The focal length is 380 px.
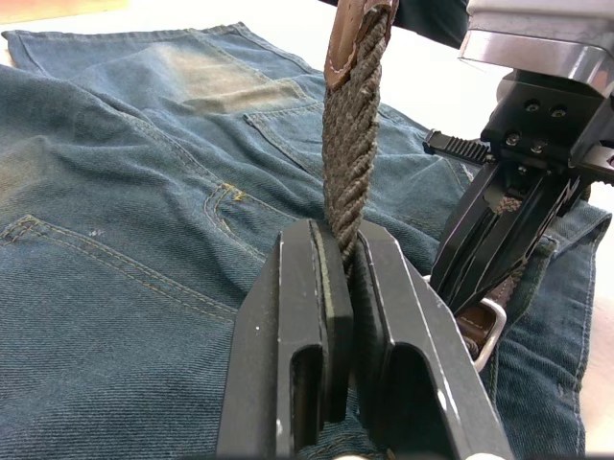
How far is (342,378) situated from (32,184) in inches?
9.13

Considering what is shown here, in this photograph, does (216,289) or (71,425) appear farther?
(216,289)

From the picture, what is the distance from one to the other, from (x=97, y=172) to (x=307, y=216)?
0.433 feet

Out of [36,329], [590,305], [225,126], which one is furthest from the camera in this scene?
[225,126]

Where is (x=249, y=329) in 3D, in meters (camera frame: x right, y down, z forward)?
(-0.009, 0.016, 0.060)

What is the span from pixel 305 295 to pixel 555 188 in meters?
0.139

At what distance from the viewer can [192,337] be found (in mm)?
171

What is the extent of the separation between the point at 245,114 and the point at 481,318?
0.810 feet

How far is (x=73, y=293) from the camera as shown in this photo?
0.584 feet

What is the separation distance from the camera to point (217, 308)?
0.185 metres

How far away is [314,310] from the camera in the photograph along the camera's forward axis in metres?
0.061

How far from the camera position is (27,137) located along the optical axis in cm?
24.9

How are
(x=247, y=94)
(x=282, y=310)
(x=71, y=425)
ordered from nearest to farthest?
1. (x=282, y=310)
2. (x=71, y=425)
3. (x=247, y=94)

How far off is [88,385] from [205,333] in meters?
0.049

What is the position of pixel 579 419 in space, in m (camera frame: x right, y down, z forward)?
(0.124, 0.087, 0.169)

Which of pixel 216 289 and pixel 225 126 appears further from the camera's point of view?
pixel 225 126

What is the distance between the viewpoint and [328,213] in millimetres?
85

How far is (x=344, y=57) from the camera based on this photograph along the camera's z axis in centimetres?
8.6

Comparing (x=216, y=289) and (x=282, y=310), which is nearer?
(x=282, y=310)

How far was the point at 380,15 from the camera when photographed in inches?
3.07

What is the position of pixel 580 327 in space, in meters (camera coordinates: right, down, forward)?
(0.152, 0.055, 0.206)

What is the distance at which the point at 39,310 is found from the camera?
0.169m

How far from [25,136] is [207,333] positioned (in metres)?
0.193
